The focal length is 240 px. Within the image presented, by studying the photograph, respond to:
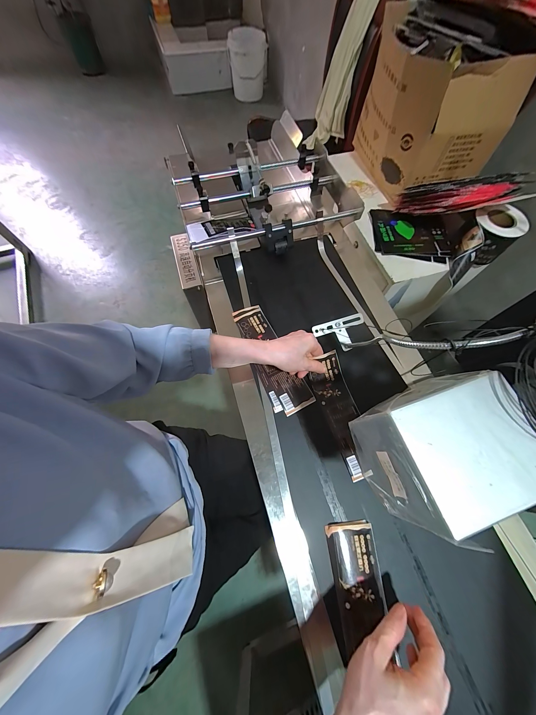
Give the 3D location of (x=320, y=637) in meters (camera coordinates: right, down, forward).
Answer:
(0.088, 0.471, 0.403)

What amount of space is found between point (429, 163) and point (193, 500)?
111.9 cm

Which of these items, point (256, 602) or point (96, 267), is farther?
point (96, 267)

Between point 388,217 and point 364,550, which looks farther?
point 388,217

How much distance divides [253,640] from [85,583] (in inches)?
37.84

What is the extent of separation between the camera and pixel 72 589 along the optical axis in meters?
0.19

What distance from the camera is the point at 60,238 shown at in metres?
1.41

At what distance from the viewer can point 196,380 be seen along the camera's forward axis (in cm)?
112.6

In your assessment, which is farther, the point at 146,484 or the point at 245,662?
the point at 245,662

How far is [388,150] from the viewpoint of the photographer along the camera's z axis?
77.3cm

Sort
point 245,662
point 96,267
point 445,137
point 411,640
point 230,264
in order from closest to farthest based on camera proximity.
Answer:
1. point 411,640
2. point 230,264
3. point 445,137
4. point 245,662
5. point 96,267

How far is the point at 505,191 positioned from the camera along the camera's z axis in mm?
689

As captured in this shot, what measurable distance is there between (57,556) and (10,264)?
1866 millimetres

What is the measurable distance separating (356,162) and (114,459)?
1265 mm

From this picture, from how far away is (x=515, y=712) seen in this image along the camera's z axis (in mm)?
307

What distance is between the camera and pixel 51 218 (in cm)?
144.2

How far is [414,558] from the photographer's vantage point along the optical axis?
1.213 ft

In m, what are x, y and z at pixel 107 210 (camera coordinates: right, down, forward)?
(-0.955, -0.876, 1.430)

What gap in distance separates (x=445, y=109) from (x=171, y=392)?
4.323 feet

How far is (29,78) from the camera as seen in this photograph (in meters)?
1.62

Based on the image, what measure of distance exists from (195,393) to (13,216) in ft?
5.18

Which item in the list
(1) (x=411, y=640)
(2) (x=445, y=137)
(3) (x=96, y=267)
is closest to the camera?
(1) (x=411, y=640)

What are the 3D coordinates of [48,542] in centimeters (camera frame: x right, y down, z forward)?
(-17.1, 14.4, 18.7)
